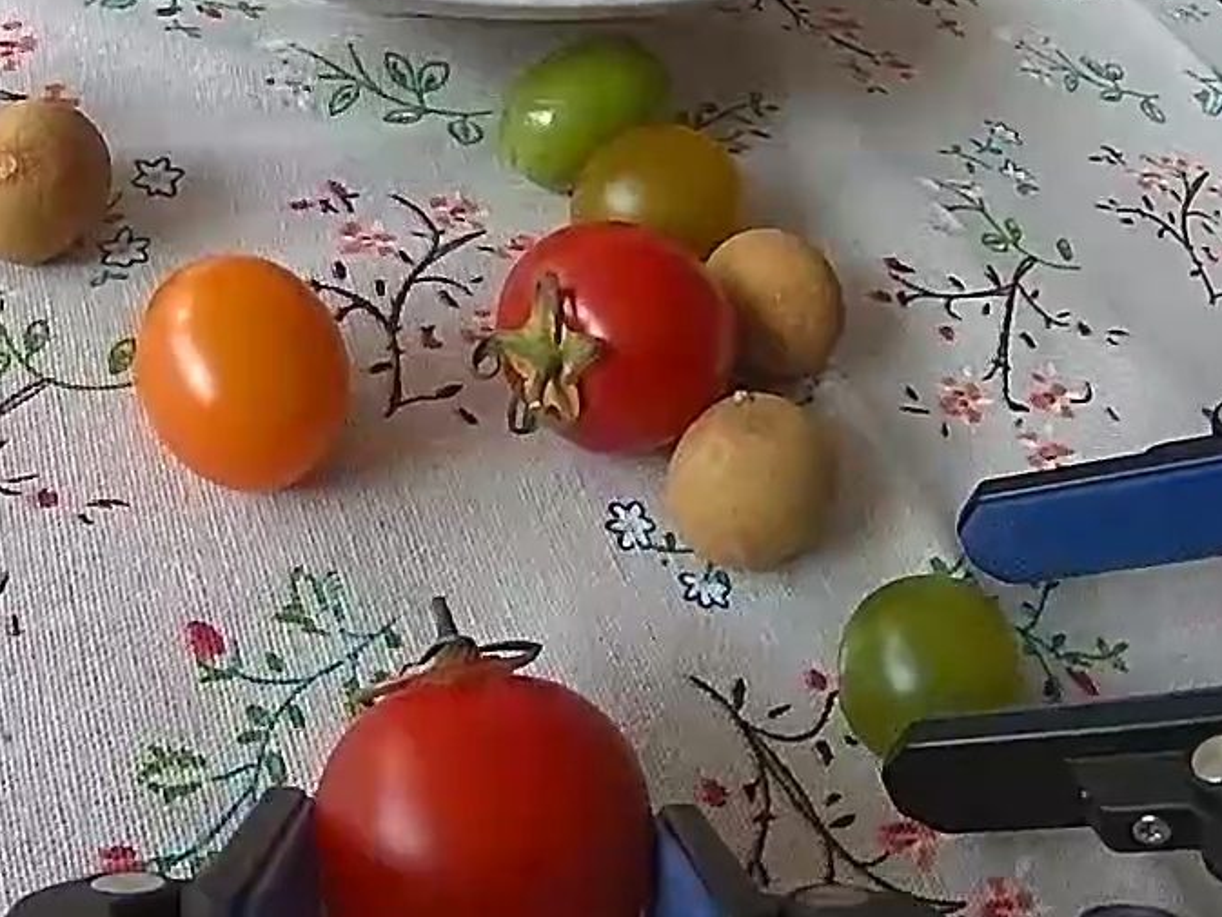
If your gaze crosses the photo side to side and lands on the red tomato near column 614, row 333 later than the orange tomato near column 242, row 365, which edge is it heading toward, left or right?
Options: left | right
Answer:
right
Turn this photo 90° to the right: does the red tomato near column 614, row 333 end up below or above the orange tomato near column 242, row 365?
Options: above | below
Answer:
below
